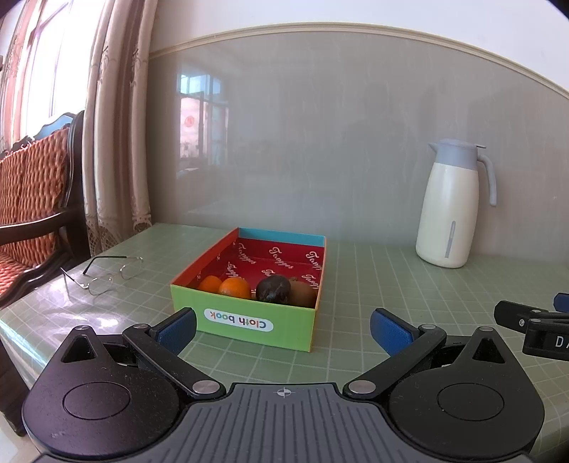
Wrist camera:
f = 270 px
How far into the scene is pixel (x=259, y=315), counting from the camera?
276 mm.

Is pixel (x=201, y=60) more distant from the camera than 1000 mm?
No.

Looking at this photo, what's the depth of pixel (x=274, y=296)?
289 mm.

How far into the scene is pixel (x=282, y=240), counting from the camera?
508 mm.

